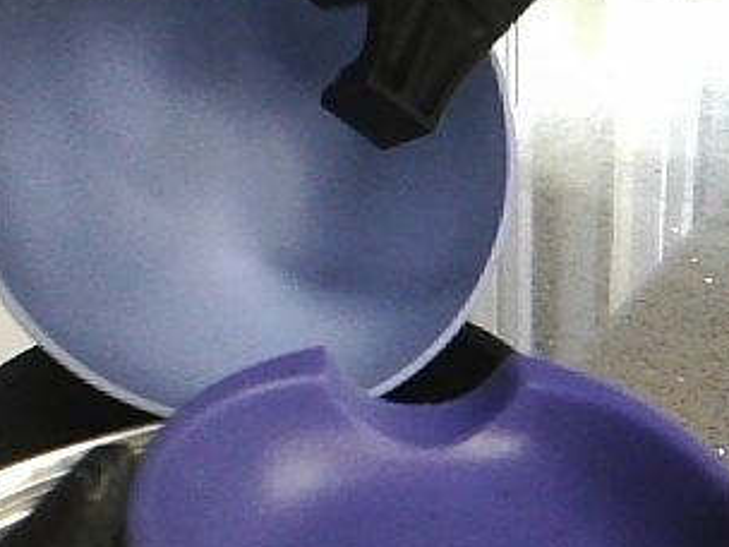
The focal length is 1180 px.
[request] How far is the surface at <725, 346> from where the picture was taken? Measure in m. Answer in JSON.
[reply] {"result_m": 0.618}
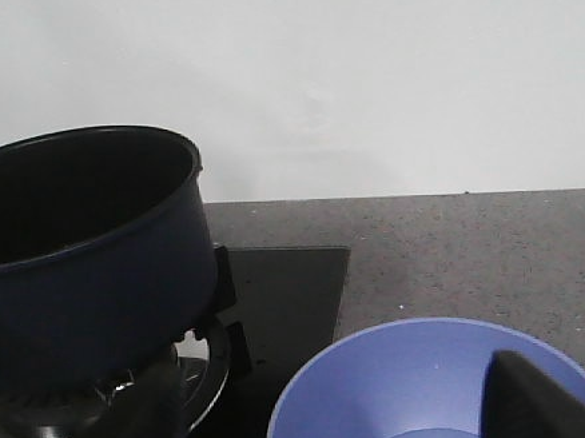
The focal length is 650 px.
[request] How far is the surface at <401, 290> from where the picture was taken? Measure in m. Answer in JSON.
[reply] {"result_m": 0.496}
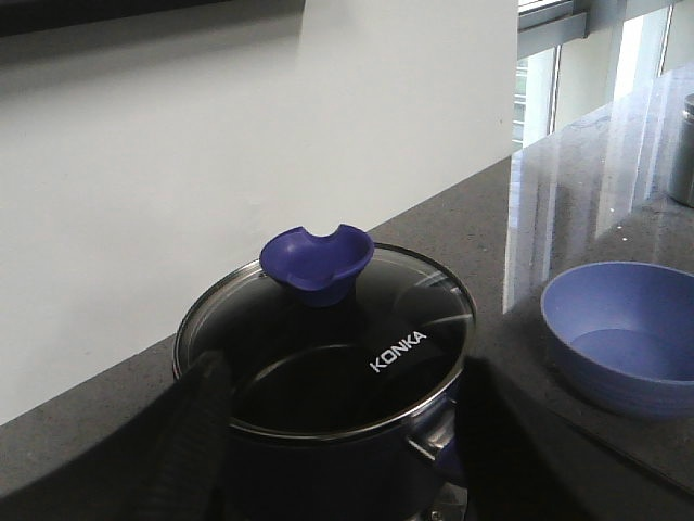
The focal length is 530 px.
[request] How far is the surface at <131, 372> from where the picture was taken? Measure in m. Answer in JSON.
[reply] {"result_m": 0.495}
